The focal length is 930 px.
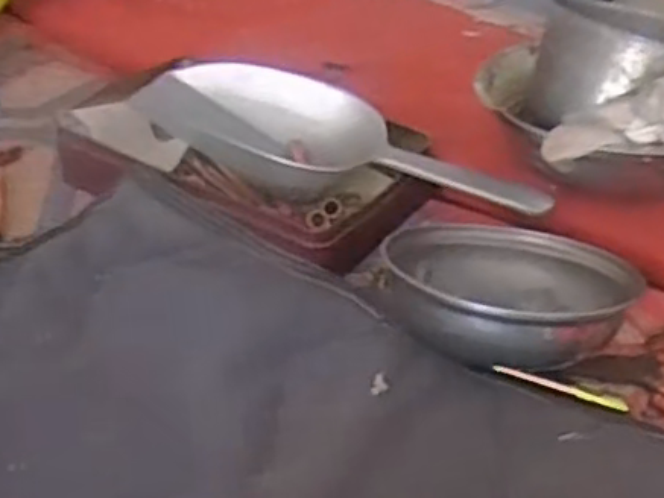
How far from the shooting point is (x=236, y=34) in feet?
2.878

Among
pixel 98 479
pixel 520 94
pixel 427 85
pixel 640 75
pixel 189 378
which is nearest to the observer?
pixel 98 479

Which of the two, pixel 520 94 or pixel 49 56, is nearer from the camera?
pixel 520 94

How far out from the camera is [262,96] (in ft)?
2.302

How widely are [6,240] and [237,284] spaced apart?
18.1cm

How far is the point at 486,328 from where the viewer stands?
495 mm

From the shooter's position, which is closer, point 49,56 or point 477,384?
point 477,384

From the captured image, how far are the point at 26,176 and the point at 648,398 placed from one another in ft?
1.575

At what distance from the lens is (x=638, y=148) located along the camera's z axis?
0.572 metres

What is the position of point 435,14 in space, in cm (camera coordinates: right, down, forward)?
(10.1, -23.0, 91.0)

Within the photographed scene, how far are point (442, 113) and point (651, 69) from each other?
19.1 cm

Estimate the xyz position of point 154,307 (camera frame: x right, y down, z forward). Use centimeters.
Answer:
(-10.9, 3.6, 57.7)

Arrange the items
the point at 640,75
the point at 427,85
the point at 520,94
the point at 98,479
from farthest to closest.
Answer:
the point at 427,85
the point at 520,94
the point at 640,75
the point at 98,479

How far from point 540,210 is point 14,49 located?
1.760 feet

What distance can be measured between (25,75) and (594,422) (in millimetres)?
611

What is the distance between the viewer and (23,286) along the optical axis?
1.941 ft

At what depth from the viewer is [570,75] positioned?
62.8 centimetres

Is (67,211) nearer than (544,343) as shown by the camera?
No

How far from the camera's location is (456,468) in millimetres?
454

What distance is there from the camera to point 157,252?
61.1 centimetres

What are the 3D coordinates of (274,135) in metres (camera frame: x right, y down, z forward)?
(-0.043, -0.084, 0.699)

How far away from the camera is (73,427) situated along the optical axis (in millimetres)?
502

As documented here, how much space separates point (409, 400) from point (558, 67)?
277 mm
